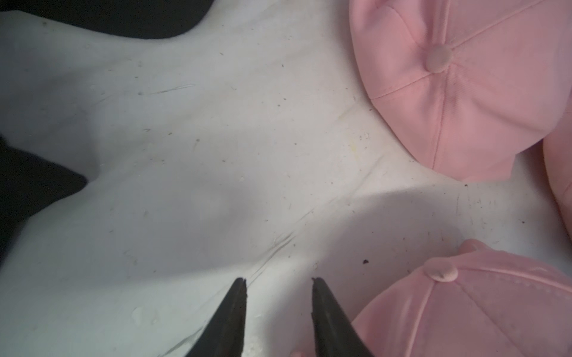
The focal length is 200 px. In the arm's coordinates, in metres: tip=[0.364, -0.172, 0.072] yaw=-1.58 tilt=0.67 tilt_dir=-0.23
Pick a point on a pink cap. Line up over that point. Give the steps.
Pink cap: at (485, 301)
Going straight down, the gripper lands at: (269, 264)
Error right in the image ≈ 0.101 m
Error up in the image ≈ -0.008 m
Image right, in the arm's axes = (cos(yaw), sin(yaw)) = (cos(-1.58), sin(-1.58)) = (-0.009, -1.000)
Image up, in the arm's axes = (-sin(yaw), cos(yaw)) = (1.000, -0.009)
Move = error right × image right + error up × image up = 0.101 × (-0.009, -1.000) + (-0.008) × (1.000, -0.009) = (-0.009, -0.101) m
New position = tip + move = (0.364, -0.172) + (-0.009, -0.101) = (0.355, -0.273) m
Distance to move = √((-0.009)² + (-0.101)²) = 0.101 m
Lined up already (within 0.02 m)? 0.101 ≥ 0.02, so no
